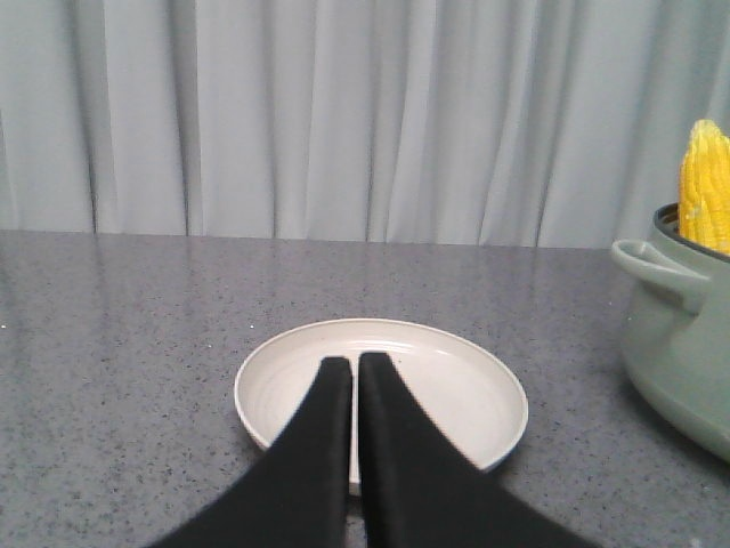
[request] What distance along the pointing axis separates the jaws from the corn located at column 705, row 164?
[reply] It's 30.1 centimeters.
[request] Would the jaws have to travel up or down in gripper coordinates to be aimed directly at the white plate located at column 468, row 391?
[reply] You'd move down.
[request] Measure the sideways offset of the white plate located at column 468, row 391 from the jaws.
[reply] Looks like 8.9 centimeters to the right.
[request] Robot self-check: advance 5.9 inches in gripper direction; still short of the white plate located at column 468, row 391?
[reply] Yes
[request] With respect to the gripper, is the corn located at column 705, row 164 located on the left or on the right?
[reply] Going by the photo, right.
